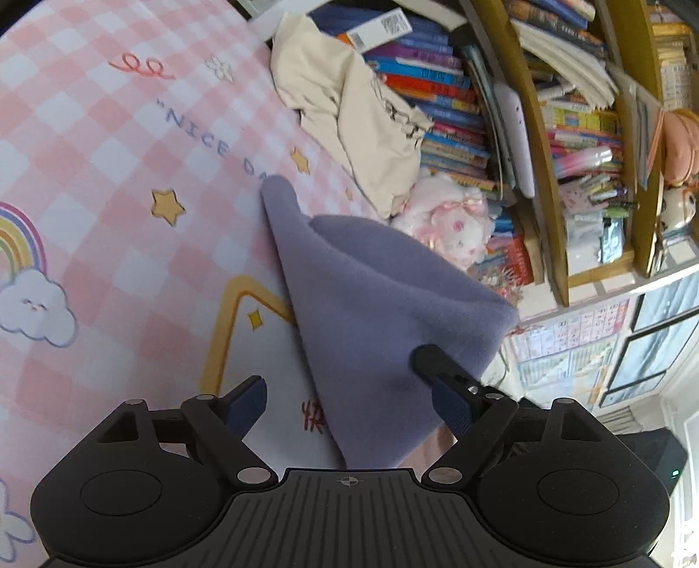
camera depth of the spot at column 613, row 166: 49 cm
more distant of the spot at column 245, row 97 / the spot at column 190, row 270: the spot at column 245, row 97
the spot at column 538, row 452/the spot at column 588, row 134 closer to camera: the spot at column 538, row 452
